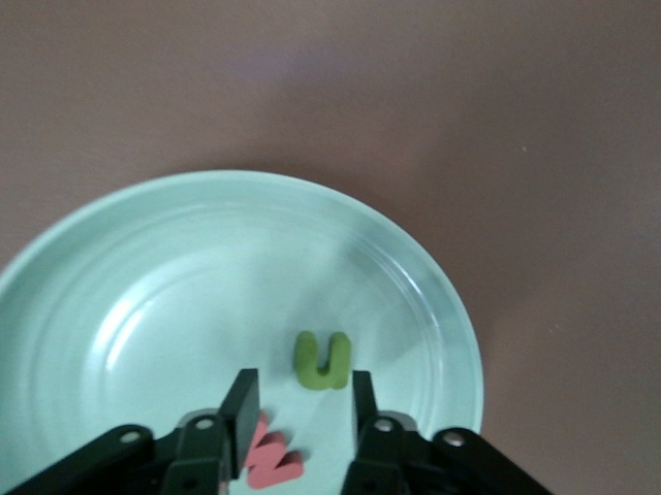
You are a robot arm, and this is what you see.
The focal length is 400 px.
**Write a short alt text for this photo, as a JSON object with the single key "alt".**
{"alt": "Black gripper fingers over a pale green plate with a green U-shaped piece and a red piece on a brown surface"}

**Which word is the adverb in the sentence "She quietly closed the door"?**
The adverb is "quietly".

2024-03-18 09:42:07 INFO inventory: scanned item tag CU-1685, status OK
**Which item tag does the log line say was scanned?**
The scanned item tag was CU-1685.

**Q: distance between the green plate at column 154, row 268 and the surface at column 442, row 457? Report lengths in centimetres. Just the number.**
12.2

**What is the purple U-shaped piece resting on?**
The U-shaped piece is green, and it's on a plate.

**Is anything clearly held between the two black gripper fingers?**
No, the gripper's fingers are open and nothing is clearly held between them.

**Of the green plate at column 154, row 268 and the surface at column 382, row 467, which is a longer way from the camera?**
green plate at column 154, row 268

